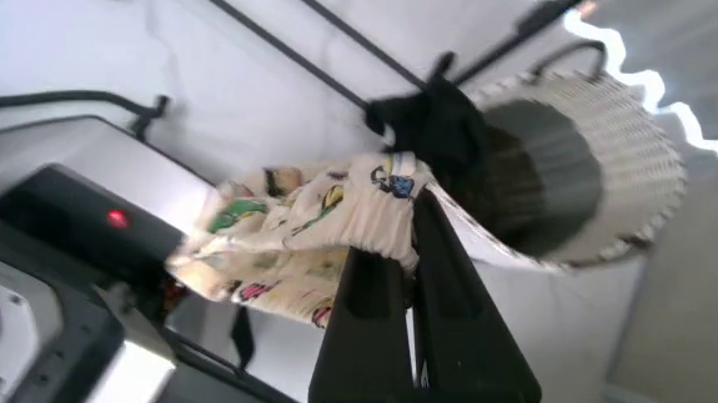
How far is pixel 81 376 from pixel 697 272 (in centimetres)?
147.3

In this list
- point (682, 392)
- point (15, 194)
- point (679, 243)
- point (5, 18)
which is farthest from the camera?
point (679, 243)

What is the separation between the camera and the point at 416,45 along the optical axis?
108.6cm

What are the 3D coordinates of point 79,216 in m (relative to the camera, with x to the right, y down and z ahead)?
(-0.436, 0.023, 0.622)

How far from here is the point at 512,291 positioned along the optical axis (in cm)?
112.4

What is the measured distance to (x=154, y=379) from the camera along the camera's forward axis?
14.85 inches

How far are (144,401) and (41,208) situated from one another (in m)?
0.41

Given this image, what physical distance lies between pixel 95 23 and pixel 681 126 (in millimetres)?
1687

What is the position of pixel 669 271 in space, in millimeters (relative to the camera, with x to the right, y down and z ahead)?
(956, 215, 1213)

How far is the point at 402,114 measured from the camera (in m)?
0.57

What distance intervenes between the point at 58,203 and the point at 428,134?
0.57 meters

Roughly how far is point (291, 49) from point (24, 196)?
62.9cm

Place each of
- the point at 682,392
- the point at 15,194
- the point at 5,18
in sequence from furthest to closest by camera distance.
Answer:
the point at 682,392 > the point at 5,18 > the point at 15,194

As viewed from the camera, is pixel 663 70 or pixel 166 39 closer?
pixel 166 39

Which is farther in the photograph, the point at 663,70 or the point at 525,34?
the point at 663,70

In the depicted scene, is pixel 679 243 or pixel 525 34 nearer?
pixel 525 34

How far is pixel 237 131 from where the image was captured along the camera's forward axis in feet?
3.06

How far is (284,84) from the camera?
0.97 metres

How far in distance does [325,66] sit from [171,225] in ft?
1.85

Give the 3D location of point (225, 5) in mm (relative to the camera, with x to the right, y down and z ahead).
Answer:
(-315, -461, 943)

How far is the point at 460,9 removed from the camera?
1128mm

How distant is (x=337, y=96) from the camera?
1011mm

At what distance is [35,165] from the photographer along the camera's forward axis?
0.60 metres
